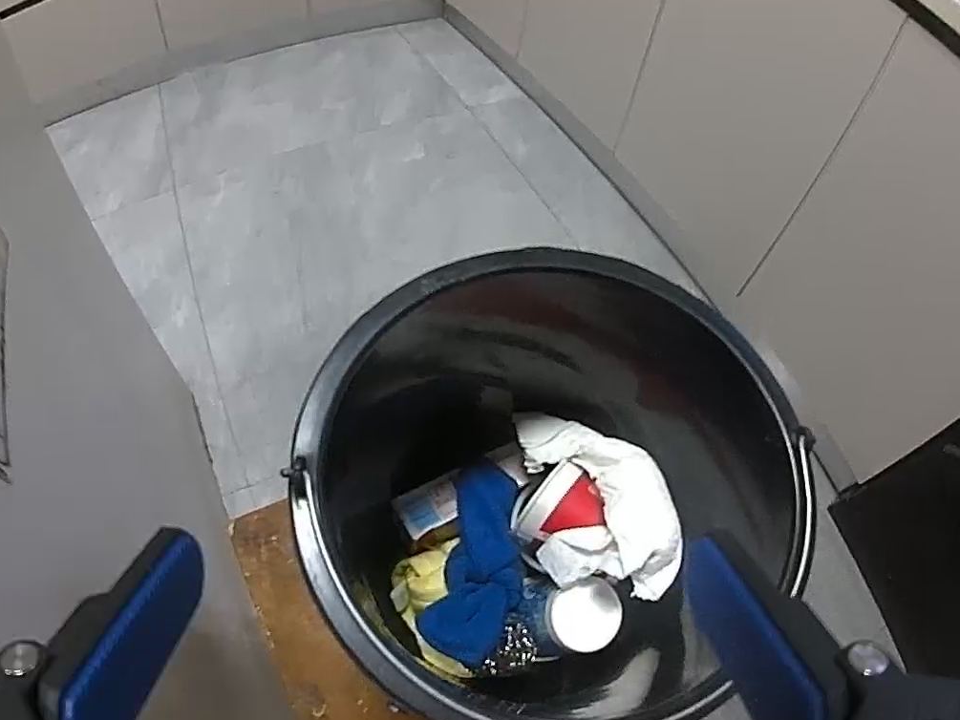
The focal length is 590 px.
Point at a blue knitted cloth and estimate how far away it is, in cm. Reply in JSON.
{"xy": [484, 573], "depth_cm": 37.6}
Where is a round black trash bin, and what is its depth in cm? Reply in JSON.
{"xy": [426, 383], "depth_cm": 33.6}
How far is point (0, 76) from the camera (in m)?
0.348
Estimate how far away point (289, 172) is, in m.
1.270
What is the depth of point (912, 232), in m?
0.616
